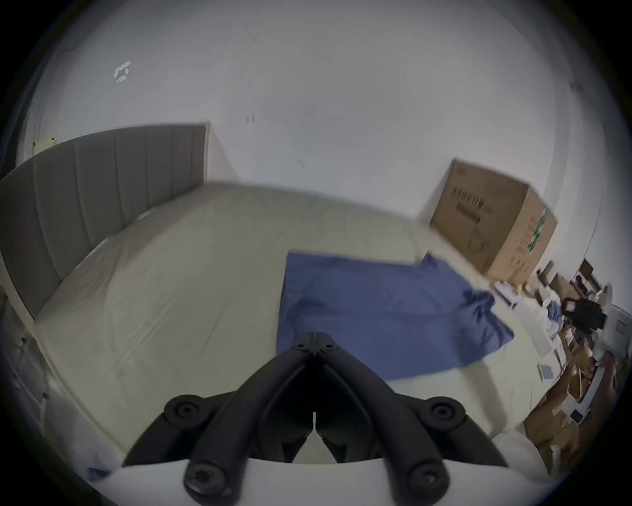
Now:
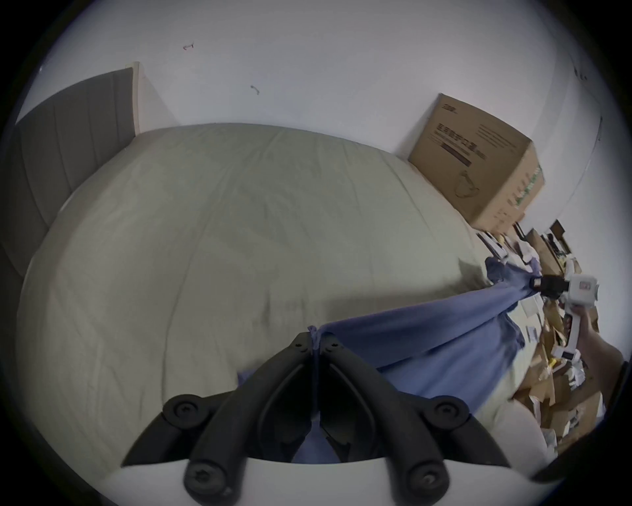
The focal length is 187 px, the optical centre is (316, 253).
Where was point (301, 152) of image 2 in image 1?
[334, 217]
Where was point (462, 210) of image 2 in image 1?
[476, 263]
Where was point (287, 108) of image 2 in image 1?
[326, 180]
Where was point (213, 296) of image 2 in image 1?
[261, 293]
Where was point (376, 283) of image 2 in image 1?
[370, 306]
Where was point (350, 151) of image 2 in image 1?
[375, 217]
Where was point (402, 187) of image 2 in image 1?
[414, 246]
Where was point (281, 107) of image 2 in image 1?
[322, 178]
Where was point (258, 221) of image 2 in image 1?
[296, 259]
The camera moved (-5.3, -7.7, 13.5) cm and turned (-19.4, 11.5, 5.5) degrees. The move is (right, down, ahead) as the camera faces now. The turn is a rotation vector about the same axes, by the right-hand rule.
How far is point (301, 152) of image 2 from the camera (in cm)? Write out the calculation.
Same point in image 1: (334, 217)
Lens distortion: too large to triangulate
Depth ≈ 53.9 cm
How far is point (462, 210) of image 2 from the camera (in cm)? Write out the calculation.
Same point in image 1: (476, 263)
Lens distortion: too large to triangulate
Depth ≈ 66.3 cm
